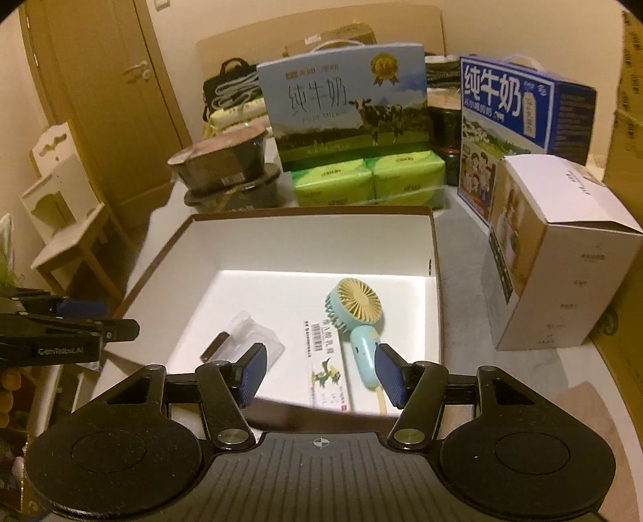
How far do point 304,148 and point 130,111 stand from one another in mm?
1557

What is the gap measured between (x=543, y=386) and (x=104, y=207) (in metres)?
1.755

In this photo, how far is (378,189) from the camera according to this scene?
0.480 meters

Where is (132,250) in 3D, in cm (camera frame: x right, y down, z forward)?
(-109.1, -16.3, 149.0)

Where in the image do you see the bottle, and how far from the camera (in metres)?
(215, 347), 0.356 metres

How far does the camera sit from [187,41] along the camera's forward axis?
1103 mm

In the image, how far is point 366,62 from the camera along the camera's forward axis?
15.07 inches

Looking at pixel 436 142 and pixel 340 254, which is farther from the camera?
pixel 436 142

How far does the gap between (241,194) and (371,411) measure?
440mm

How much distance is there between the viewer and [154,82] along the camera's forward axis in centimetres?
122.7

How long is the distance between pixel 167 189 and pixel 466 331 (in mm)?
1908

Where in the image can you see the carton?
(326, 361)

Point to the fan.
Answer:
(356,307)

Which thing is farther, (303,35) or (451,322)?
(303,35)

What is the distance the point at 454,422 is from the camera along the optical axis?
9.20 inches

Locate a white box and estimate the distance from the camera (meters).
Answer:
[559,257], 0.199 meters

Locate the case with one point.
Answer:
(249, 339)

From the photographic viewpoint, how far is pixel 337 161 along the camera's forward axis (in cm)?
50.4

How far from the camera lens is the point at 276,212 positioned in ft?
1.266

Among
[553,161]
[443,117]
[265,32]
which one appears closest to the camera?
[553,161]

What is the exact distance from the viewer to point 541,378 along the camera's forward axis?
0.264 metres

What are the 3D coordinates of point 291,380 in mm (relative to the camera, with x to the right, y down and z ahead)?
(-34, 118, 333)
